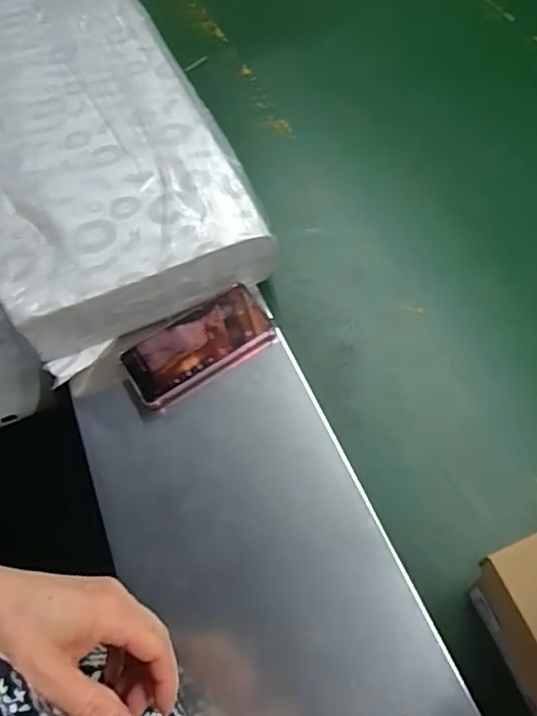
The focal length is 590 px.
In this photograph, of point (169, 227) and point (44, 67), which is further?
point (44, 67)

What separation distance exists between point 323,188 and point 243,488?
0.433 metres

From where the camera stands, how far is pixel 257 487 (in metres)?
0.573

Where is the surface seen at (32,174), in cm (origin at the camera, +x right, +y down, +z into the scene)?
(-28.1, -21.9, 69.3)

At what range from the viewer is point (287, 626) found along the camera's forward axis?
0.540m

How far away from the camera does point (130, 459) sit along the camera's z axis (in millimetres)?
598

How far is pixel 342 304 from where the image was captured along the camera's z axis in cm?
70.0

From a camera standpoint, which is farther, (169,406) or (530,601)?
(169,406)

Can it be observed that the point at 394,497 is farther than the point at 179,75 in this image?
No

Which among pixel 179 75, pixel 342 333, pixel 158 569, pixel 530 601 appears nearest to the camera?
pixel 530 601

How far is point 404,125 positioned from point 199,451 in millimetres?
549

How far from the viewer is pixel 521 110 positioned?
0.785 m

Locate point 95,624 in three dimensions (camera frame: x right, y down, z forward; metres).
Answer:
(-0.094, 0.144, 0.336)

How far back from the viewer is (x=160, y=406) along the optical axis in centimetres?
62.5

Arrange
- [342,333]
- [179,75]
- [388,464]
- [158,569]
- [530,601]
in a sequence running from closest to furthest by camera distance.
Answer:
[530,601], [158,569], [388,464], [342,333], [179,75]

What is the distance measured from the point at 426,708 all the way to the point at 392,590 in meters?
0.094

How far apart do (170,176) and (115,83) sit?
217mm

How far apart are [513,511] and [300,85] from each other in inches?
26.64

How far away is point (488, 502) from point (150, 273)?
411 millimetres

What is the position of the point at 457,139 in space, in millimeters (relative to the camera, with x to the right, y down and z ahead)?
(264, -306, 796)

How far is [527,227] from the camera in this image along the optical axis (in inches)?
28.58

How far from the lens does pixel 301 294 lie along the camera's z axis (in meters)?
0.709

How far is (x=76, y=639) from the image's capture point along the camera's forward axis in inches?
13.10
